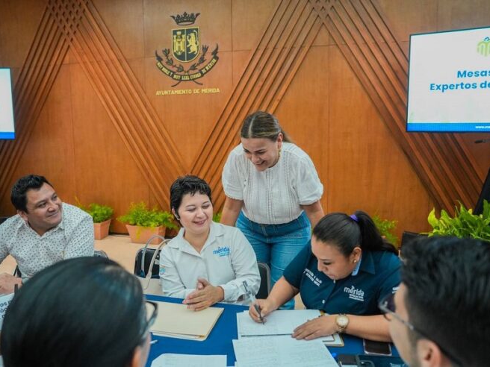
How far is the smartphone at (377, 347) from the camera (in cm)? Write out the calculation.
Opposite edges: (363, 347), (391, 349)
Real size across the line of sight ≈ 9.9 cm
Apparent size = sqrt((391 - 363)^2 + (349 - 347)^2) = 28 px
Focal length ≈ 390 px
Depth = focal length * real size / apparent size = 390 * 9.9 / 28 = 137.9 cm
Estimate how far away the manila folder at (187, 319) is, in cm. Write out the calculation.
Opposite edges: (154, 301), (224, 308)
Real size across the line of sight ≈ 27.7 cm
Apparent size = sqrt((224 - 154)^2 + (308 - 301)^2) = 70 px
Depth = focal length * real size / apparent size = 390 * 27.7 / 70 = 154.3 cm
